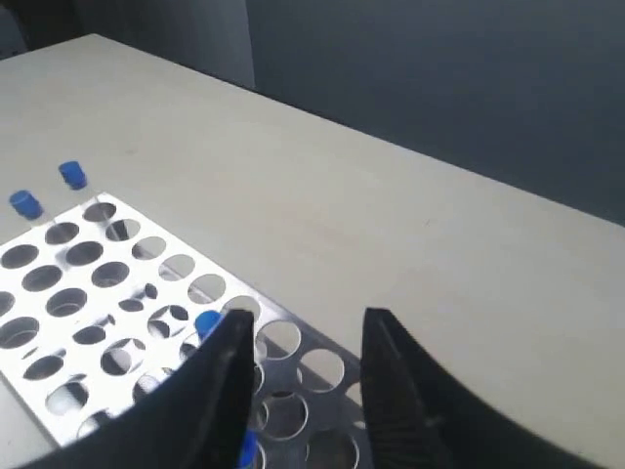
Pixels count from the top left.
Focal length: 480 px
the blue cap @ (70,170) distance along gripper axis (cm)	18.3
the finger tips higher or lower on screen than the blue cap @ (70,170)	lower
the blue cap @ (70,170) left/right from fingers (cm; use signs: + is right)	-14.2
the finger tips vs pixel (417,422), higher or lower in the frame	higher
